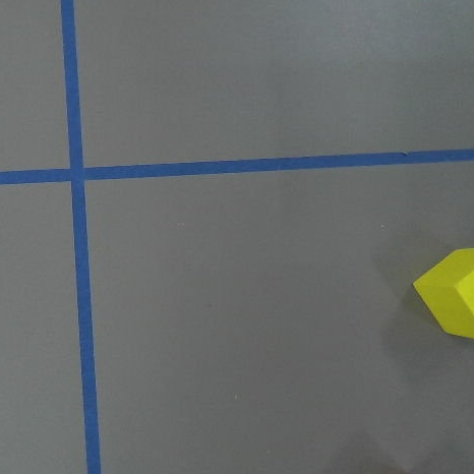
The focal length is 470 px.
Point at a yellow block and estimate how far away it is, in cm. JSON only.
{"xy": [457, 290], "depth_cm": 33.2}
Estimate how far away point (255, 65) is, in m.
0.382
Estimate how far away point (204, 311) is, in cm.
36.5
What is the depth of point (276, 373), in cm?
36.7
